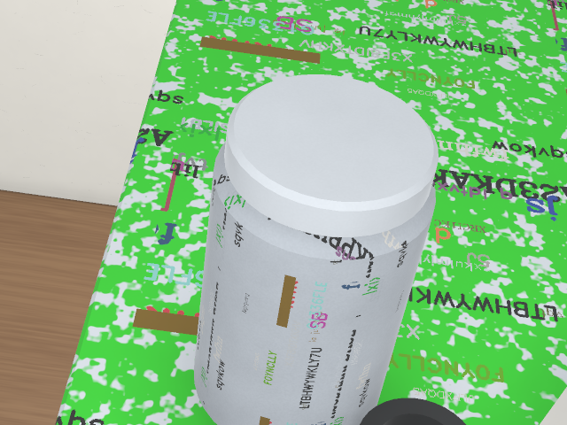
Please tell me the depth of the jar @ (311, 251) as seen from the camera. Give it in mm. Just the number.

331

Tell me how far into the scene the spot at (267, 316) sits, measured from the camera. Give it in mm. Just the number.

355

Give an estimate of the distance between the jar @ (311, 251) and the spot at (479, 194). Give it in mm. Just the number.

227

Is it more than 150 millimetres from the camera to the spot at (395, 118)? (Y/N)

Y

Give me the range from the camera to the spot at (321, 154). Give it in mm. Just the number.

337

